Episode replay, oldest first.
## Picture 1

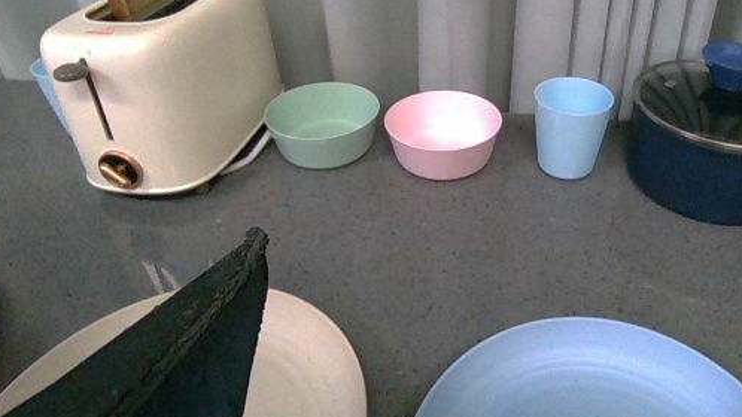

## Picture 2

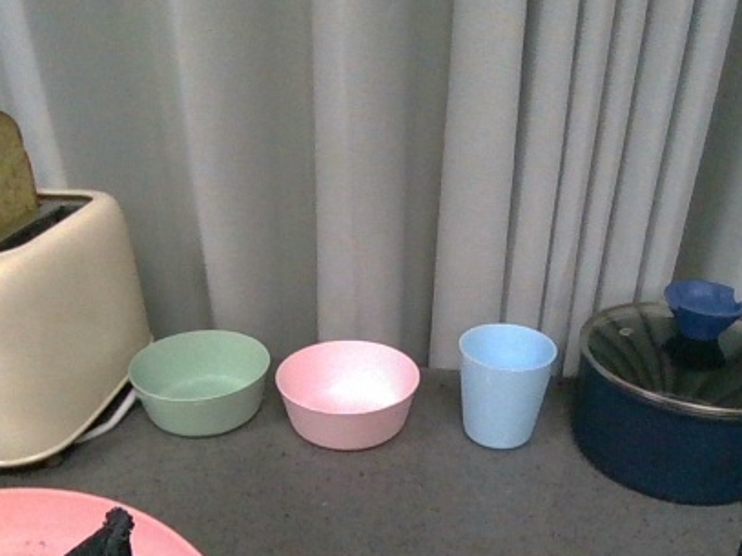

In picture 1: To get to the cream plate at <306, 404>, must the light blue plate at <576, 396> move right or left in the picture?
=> Left.
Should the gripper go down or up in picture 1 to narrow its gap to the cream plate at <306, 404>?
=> Down.
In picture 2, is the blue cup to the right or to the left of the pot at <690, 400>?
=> Left.
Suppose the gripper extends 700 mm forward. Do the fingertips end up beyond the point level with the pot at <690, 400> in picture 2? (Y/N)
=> Y.
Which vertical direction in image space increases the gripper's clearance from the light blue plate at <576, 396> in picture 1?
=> Up.
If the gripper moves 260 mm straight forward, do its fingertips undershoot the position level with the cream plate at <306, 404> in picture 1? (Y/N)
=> N.
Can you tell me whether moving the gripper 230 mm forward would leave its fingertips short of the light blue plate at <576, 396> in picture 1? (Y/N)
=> N.
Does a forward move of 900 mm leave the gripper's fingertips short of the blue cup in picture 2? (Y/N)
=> N.
